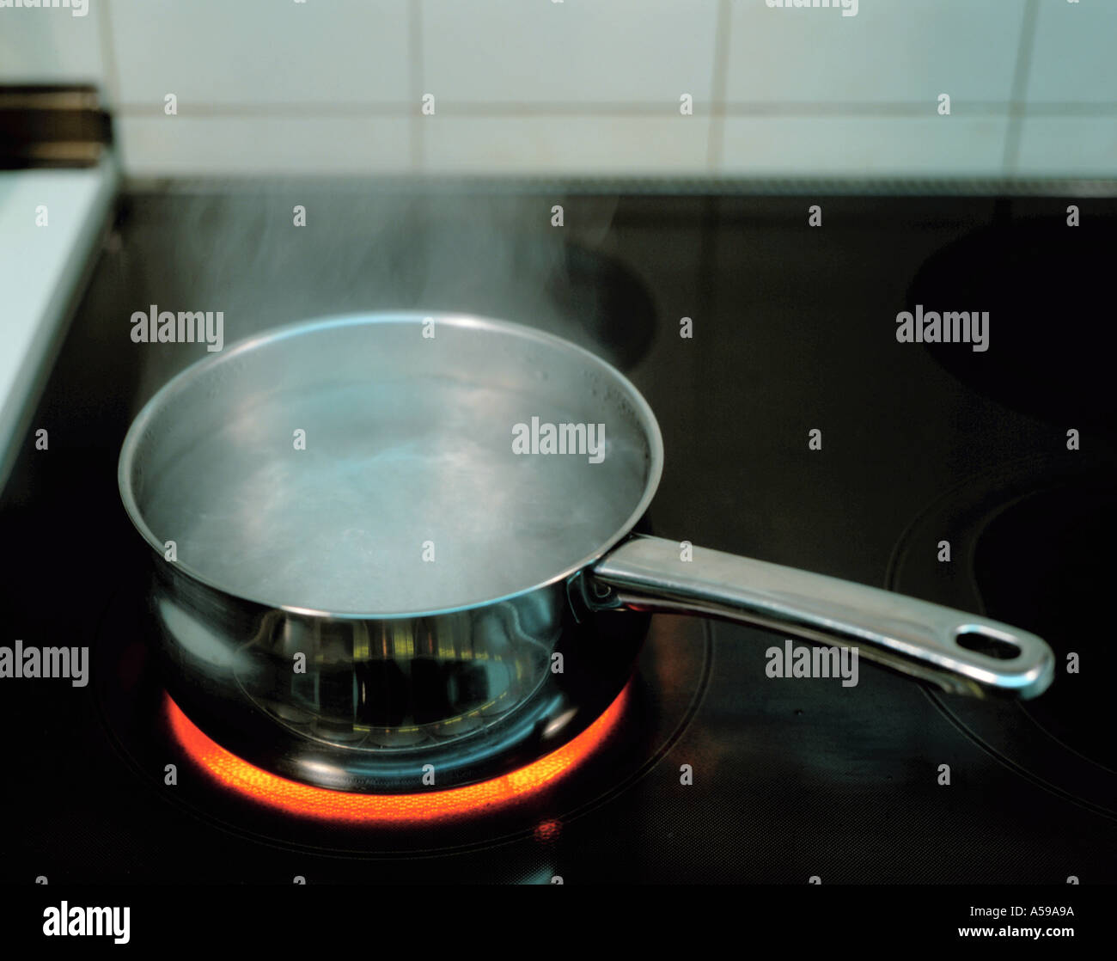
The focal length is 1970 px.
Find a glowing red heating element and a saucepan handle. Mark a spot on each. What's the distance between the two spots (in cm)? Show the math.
Glowing red heating element: at (387, 804), depth ≈ 64.6 cm
Saucepan handle: at (827, 614), depth ≈ 59.8 cm
Offset across the image ≈ 15.3 cm
Depth offset = 64.6 − 59.8 = 4.8 cm
Straight-line distance = √(offset across the image² + depth offset²) = √(15.3² + 4.8²) = 16.0 cm
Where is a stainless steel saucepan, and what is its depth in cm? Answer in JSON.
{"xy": [448, 555], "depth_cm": 75.1}
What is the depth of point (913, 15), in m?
0.941
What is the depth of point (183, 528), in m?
0.739
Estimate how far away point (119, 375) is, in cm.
85.0
